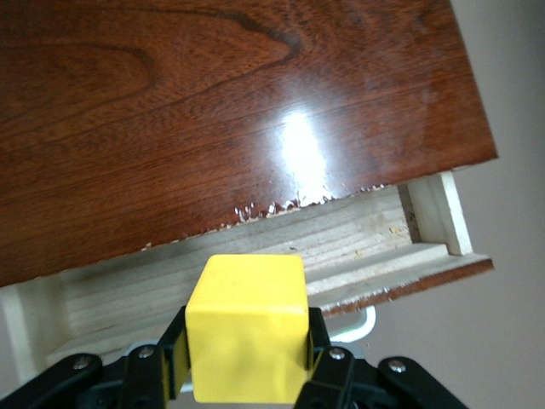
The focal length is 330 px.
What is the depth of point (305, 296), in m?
0.135
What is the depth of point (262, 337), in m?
0.126
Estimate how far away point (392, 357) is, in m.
0.111
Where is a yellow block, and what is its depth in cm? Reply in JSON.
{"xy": [247, 311], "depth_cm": 12.4}
